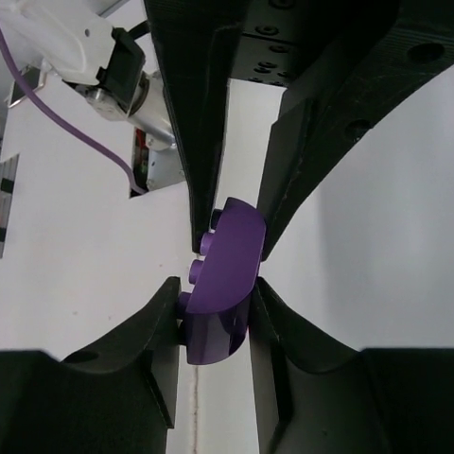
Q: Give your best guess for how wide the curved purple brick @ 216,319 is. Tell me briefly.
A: Looks like 1.9 cm.
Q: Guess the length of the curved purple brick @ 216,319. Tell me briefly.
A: About 6.7 cm, I think.
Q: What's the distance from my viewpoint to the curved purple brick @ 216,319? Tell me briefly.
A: 11.9 cm or so.
